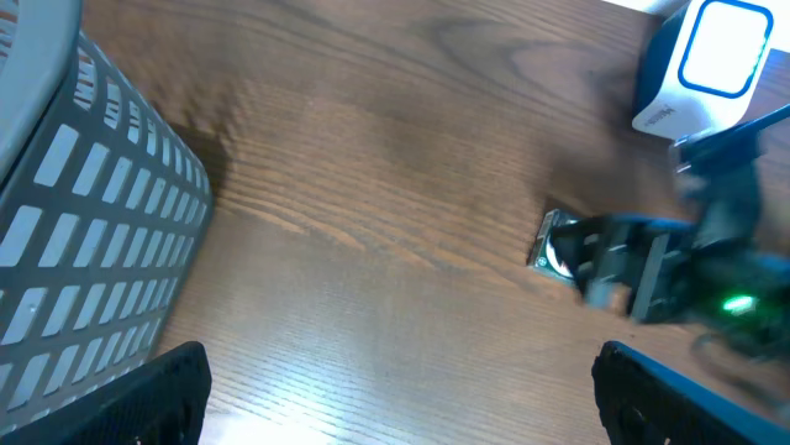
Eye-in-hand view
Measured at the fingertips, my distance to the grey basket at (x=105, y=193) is 8 inches.
